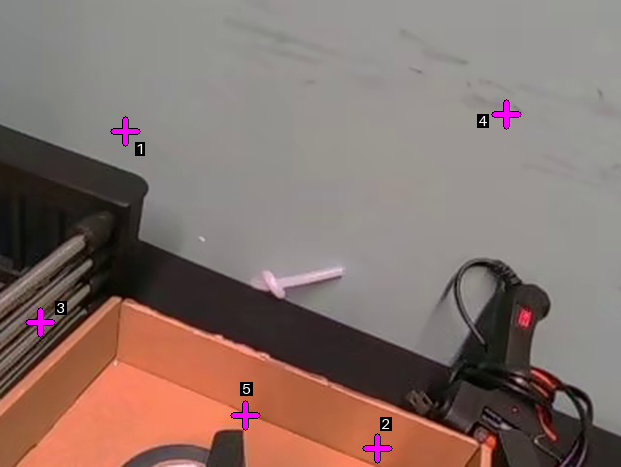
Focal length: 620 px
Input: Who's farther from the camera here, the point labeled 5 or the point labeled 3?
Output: point labeled 5
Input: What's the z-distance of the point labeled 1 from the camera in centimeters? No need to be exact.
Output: 42
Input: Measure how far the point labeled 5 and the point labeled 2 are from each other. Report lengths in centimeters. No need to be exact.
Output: 7
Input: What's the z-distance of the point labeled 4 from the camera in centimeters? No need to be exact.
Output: 33
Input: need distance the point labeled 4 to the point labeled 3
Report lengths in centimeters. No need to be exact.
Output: 25
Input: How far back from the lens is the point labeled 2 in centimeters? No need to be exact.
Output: 31
